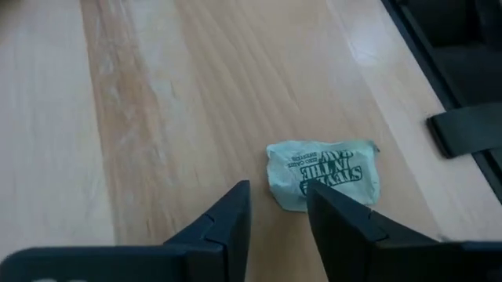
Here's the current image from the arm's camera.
Is the pale green Stevia sachet at (323, 174) left or right of the gripper, and by how much? Answer: right by 20 millimeters
